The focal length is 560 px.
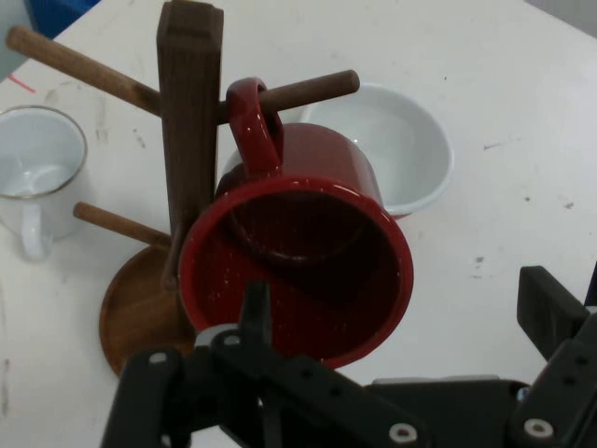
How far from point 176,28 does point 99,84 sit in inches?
1.81

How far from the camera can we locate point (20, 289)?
437 millimetres

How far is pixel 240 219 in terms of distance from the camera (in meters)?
0.311

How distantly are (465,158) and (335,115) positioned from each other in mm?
162

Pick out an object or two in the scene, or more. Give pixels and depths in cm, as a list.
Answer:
- white enamel mug (36, 173): 49.5 cm
- tree (189, 112): 22.1 cm

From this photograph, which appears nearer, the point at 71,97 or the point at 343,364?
the point at 343,364

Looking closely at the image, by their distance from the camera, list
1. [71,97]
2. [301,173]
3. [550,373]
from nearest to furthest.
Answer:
[550,373] < [301,173] < [71,97]

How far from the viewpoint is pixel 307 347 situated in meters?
0.277

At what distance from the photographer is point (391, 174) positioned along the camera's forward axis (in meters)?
0.556

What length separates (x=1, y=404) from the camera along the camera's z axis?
0.395 meters

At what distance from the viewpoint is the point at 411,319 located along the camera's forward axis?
0.507 meters

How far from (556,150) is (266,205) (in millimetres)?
463

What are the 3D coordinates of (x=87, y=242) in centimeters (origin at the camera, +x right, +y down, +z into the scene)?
(-17.6, 1.6, 47.2)

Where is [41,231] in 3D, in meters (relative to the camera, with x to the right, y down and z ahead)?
(-0.198, 0.006, 0.438)

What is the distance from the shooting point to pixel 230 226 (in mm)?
305

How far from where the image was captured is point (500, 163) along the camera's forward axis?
2.042 ft

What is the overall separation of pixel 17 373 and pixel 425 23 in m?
0.592

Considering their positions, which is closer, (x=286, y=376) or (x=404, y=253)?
(x=286, y=376)
